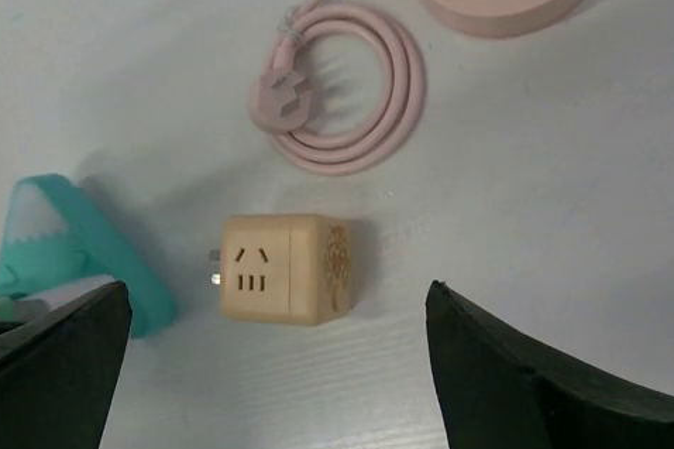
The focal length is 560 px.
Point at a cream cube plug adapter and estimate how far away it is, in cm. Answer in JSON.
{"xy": [285, 261], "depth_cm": 27.9}
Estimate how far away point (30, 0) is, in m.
0.437
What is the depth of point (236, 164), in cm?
35.8
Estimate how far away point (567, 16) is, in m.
0.284
